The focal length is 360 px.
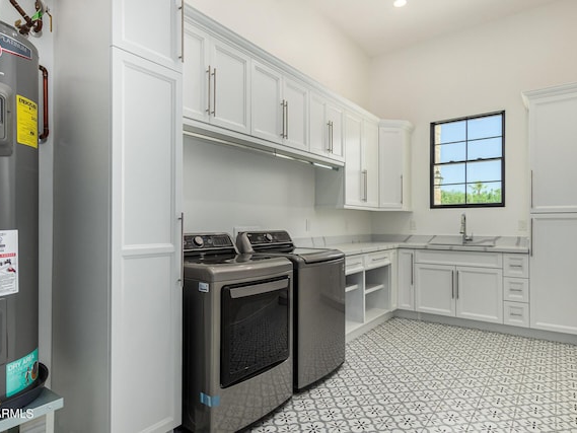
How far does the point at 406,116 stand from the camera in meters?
4.90

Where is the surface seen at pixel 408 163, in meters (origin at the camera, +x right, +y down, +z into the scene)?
(1.57, -0.69, 4.76)

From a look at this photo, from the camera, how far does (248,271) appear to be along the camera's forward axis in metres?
1.95

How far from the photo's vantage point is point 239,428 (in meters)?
1.90

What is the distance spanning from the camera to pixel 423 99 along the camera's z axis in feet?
15.6

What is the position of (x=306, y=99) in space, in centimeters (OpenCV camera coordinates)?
(16, -104, 323)

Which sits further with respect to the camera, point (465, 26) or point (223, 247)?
point (465, 26)

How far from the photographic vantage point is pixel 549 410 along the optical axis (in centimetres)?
217

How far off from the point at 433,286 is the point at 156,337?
10.8 ft

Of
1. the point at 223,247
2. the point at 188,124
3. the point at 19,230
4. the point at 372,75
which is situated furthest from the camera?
the point at 372,75

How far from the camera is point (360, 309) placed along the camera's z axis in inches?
141

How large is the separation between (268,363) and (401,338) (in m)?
1.94

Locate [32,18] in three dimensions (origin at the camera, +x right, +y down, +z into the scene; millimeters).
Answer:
(-1205, -932, 1704)

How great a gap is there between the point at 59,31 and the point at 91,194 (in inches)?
34.1

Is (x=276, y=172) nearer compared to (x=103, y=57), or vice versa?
(x=103, y=57)

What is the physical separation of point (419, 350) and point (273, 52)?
3032 mm

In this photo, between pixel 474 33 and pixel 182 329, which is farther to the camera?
pixel 474 33

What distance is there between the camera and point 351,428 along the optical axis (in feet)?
6.55

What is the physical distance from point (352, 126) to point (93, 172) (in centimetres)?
294

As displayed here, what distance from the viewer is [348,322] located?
11.7 feet

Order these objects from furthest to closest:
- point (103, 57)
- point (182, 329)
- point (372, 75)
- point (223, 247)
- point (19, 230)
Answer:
point (372, 75) > point (223, 247) > point (182, 329) > point (103, 57) > point (19, 230)

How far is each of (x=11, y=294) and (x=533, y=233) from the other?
4066 mm

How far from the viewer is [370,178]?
169 inches
